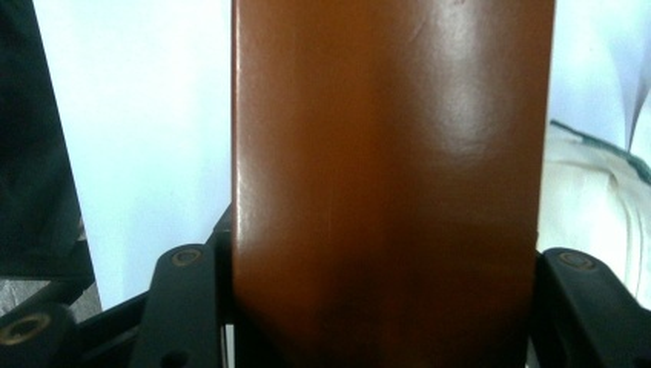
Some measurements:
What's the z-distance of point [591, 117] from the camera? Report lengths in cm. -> ~24.9cm
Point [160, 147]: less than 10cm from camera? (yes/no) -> no
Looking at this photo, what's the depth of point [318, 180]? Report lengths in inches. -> ~2.7in
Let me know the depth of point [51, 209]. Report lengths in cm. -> ~35.2cm
